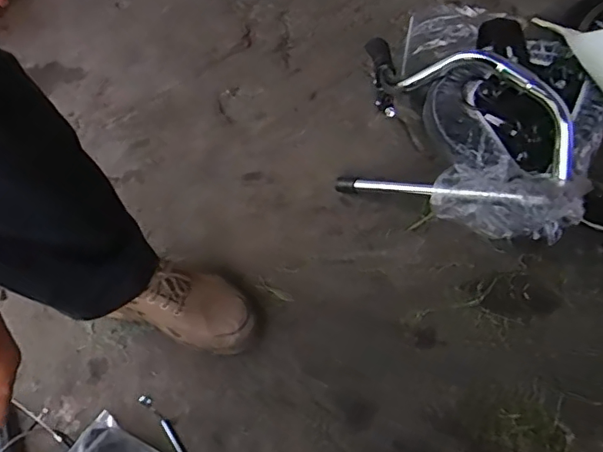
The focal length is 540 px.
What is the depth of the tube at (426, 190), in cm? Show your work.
Endpoints: (335, 183), (539, 196)
Actual size: about 27.6 cm
Size in pixels = sqrt((539 - 335)^2 + (196 - 183)^2) = 204 px
Distance = focal length * actual size / size in pixels = 540 * 27.6 / 204 = 73.1 cm
